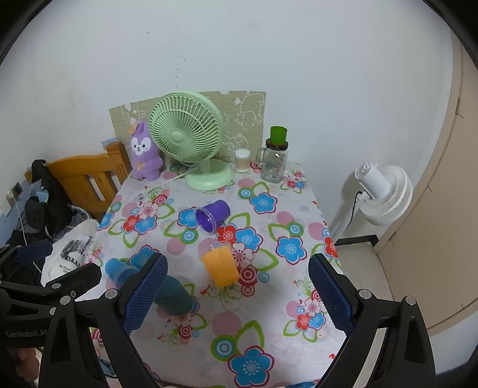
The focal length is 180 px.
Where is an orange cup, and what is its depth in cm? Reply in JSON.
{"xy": [220, 261], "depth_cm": 35.7}
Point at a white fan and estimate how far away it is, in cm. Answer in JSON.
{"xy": [385, 198], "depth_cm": 57.6}
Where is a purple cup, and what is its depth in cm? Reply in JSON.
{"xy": [209, 216], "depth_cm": 42.9}
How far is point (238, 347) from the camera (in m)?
0.275
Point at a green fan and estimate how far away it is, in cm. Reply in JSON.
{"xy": [185, 120], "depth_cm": 38.6}
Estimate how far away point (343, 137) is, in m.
0.645
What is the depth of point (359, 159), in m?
0.716
